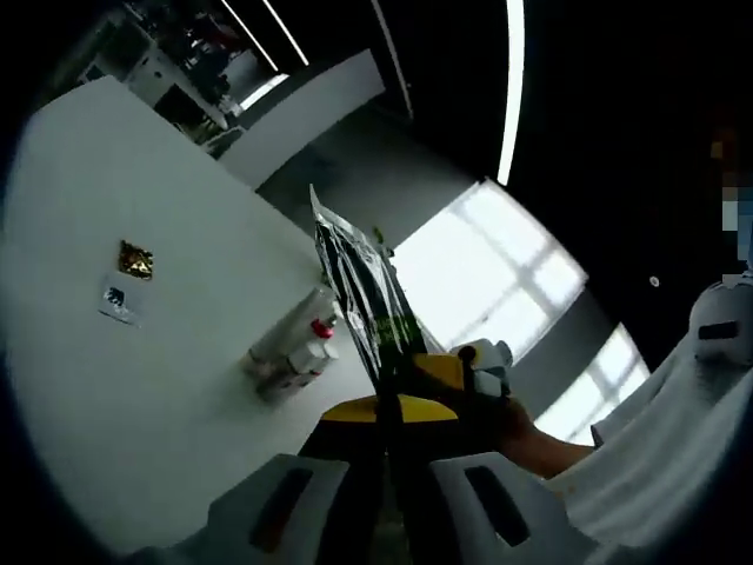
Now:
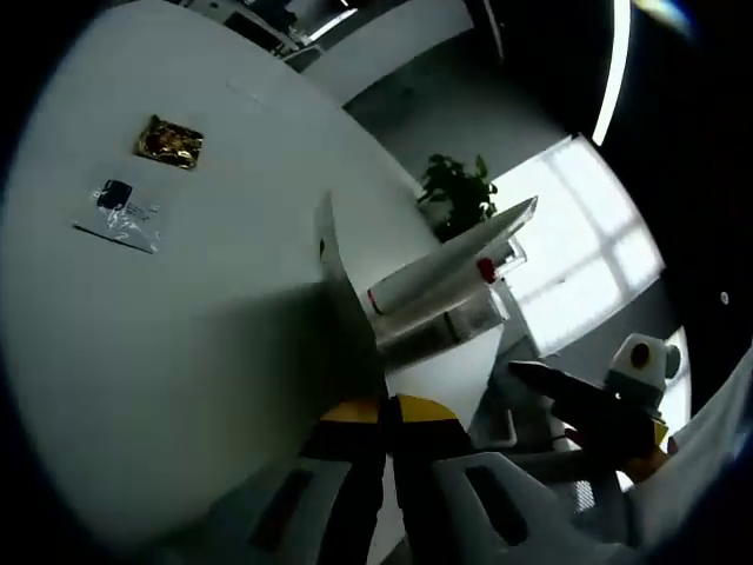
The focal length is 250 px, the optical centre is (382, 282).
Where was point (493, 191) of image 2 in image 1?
[391, 254]
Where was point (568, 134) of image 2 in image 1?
[476, 180]
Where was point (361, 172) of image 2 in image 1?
[265, 260]
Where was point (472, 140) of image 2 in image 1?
[384, 204]
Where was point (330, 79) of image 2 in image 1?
[253, 155]
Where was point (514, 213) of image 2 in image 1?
[311, 296]
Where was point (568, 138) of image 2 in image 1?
[476, 184]
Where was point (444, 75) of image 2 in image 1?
[358, 142]
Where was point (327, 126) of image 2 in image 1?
[238, 222]
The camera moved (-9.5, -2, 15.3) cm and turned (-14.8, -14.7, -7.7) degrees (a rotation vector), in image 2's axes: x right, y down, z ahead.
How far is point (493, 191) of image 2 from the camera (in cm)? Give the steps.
In image 1: (391, 254)
Lens distortion: too large to triangulate
Depth ≈ 99.4 cm
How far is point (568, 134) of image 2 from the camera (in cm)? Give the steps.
In image 1: (476, 180)
Lens distortion: too large to triangulate
Depth ≈ 181.8 cm
